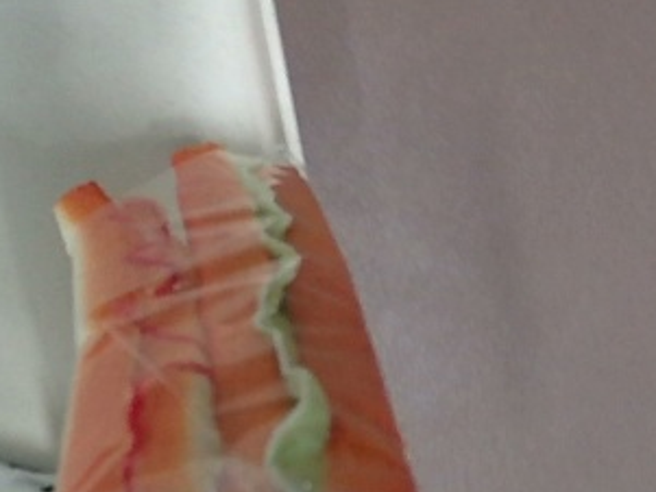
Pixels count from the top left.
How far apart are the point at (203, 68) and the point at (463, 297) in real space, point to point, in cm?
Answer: 9.2
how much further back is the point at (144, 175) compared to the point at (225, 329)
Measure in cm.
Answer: 9.4
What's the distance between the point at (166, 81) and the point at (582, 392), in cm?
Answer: 14.3
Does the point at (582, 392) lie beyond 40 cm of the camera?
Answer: no
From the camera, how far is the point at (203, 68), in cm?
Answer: 21.0
